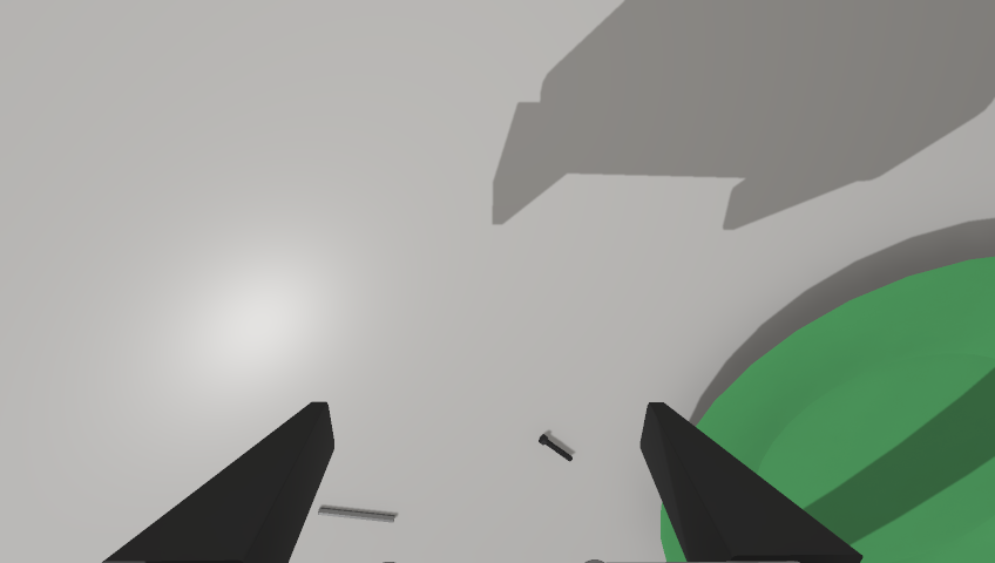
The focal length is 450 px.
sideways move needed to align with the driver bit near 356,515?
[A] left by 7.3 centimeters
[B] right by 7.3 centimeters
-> A
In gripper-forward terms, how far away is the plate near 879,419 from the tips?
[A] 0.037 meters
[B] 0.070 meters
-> B
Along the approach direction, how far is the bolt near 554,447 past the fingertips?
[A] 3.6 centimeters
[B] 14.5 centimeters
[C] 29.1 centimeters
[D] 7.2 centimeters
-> D
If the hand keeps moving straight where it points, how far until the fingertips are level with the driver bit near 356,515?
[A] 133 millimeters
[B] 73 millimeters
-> B
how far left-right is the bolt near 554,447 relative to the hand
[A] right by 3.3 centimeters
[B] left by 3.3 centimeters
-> A
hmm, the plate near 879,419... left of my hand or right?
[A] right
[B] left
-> A
